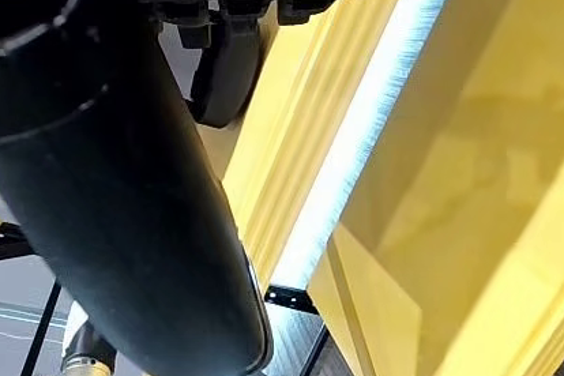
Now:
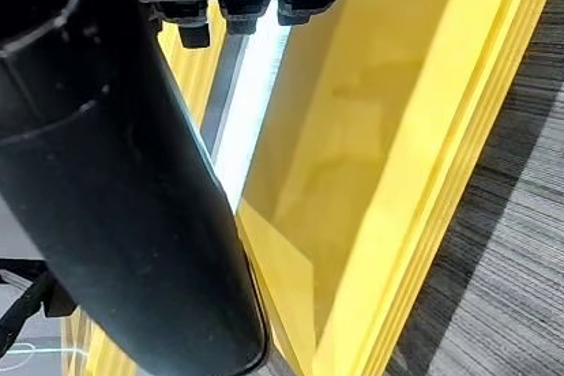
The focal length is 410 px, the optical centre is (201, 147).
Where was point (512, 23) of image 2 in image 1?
out of view
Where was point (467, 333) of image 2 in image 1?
out of view
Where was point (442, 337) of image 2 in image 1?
out of view
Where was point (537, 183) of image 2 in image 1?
out of view
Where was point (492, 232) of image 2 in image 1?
out of view
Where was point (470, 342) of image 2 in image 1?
out of view
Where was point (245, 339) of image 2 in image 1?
on the gripper
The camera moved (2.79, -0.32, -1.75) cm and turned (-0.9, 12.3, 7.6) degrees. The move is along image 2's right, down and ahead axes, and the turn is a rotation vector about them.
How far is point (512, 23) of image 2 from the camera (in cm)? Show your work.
In image 1: out of view, so can't triangulate
Estimated depth ≈ 43.9 cm
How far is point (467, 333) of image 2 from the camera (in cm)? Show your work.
In image 1: out of view, so can't triangulate
Estimated depth ≈ 65.5 cm
